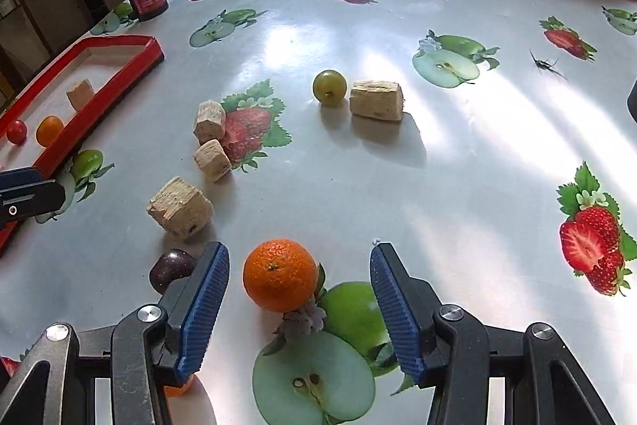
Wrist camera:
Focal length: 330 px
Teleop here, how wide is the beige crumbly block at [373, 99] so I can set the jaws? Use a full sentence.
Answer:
The physical width of the beige crumbly block at [373, 99] comes out to 0.026 m.
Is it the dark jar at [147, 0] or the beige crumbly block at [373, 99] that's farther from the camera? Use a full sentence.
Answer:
For the dark jar at [147, 0] versus the beige crumbly block at [373, 99], the deeper object is the dark jar.
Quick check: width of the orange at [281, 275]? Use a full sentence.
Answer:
The real width of the orange at [281, 275] is roughly 0.035 m.
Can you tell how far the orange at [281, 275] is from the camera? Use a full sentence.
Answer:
The camera is separated from the orange at [281, 275] by 0.142 m.
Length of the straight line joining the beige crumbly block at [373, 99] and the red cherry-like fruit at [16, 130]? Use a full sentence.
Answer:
The beige crumbly block at [373, 99] and the red cherry-like fruit at [16, 130] sit about 0.414 m from each other.
